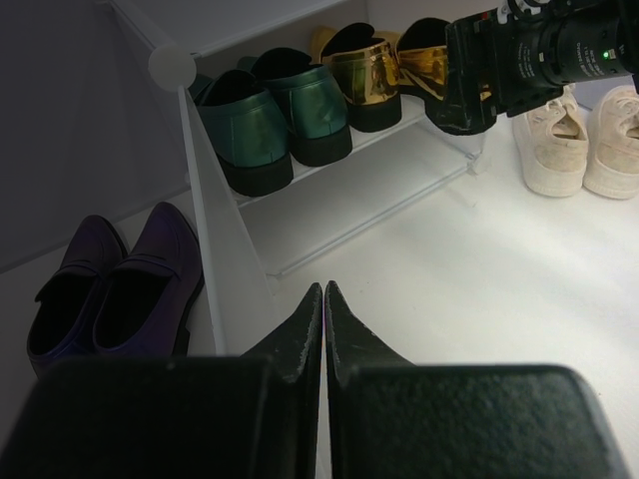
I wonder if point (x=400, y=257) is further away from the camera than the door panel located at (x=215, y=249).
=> yep
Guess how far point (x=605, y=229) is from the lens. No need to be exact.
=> around 548 millimetres
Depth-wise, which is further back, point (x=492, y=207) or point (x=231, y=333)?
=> point (x=492, y=207)
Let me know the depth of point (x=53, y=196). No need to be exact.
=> around 623 millimetres
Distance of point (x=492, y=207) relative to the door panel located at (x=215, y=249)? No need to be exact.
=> around 483 millimetres
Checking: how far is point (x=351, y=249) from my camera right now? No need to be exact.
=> around 579 millimetres
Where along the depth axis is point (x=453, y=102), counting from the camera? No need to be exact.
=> around 408 millimetres
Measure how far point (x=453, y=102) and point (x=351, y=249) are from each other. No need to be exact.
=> around 252 millimetres
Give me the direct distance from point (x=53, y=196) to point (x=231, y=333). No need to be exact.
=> around 569 millimetres
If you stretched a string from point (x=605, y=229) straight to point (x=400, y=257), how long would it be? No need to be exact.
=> around 292 millimetres
